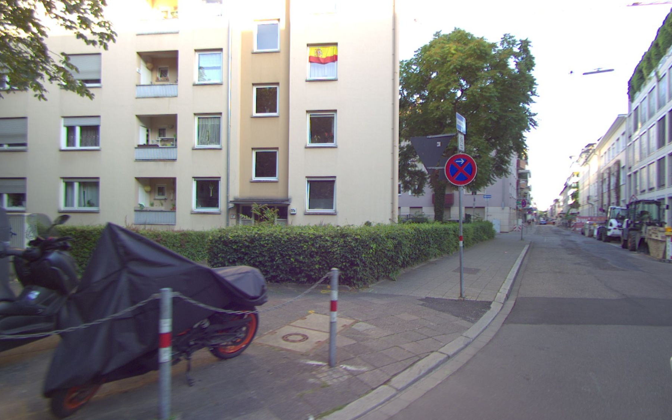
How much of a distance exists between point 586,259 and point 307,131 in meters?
11.9

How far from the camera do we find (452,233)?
16.1m

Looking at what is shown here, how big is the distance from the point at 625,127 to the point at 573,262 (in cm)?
3994

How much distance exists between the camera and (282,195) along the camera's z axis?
16.3 m

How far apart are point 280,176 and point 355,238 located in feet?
31.3

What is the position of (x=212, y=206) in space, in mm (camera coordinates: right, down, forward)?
(-5551, -138, 16474)

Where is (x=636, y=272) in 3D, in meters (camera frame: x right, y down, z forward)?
(8.46, 1.70, 10.48)

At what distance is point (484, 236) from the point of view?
25.4 metres

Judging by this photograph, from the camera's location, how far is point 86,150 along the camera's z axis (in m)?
17.0

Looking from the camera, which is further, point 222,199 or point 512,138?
point 512,138

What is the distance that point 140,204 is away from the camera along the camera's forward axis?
16678 mm

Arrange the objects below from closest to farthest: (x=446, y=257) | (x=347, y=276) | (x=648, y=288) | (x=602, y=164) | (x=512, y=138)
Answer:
(x=347, y=276), (x=648, y=288), (x=446, y=257), (x=512, y=138), (x=602, y=164)

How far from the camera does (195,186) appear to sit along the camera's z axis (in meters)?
18.0

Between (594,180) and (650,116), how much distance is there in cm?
3495

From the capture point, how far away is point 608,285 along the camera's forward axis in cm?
851

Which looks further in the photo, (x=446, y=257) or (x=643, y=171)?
(x=643, y=171)

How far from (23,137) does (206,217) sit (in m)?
9.94

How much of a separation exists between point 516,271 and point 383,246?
5.36 metres

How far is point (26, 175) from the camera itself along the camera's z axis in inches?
683

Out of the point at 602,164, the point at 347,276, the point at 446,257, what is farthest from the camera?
the point at 602,164

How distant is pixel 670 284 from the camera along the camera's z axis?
28.5ft

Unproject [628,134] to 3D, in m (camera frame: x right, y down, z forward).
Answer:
(31.38, -7.83, 40.04)

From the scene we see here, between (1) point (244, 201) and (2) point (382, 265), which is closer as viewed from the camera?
(2) point (382, 265)
